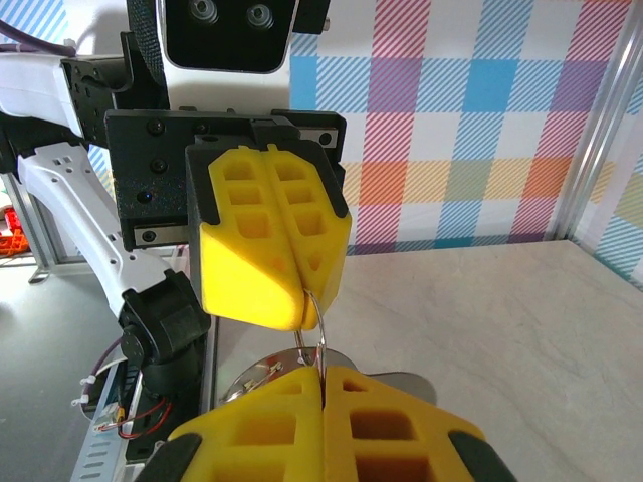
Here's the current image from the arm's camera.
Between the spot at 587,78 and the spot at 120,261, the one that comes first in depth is the spot at 120,261.
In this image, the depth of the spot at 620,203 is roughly 740 mm.
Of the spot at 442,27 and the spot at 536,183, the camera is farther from the spot at 536,183.
